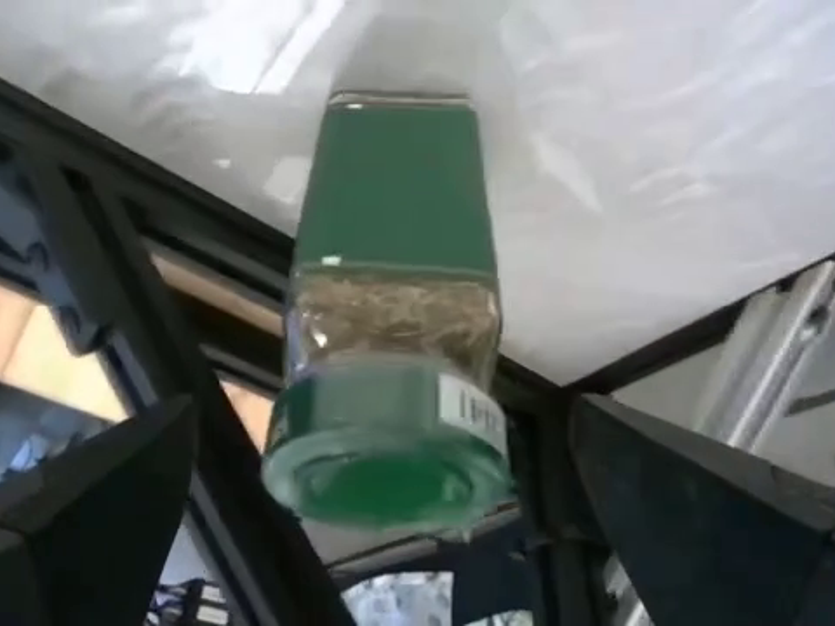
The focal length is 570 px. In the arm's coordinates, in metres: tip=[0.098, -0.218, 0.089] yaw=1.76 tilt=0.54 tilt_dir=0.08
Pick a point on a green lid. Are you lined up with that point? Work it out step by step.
Green lid: at (383, 463)
Where the gripper would land: (387, 416)
Offset right in the image ~ -0.001 m
Offset up in the image ~ -0.001 m
Image right, in the arm's axes = (cos(yaw), sin(yaw)) = (cos(1.76), sin(1.76)) = (-0.188, 0.982)
Image up, in the arm's axes = (-sin(yaw), cos(yaw)) = (-0.982, -0.188)
Move = offset right * image right + offset up * image up = -0.001 * (-0.188, 0.982) + (-0.001) * (-0.982, -0.188) = (0.001, -0.001) m
Target = tip + move = (0.098, -0.218) + (0.001, -0.001) = (0.099, -0.219) m
Length of the move = sqrt(0.001**2 + (-0.001)**2) = 0.001 m
Lined up (within 0.02 m)? 0.001 < 0.02, so yes
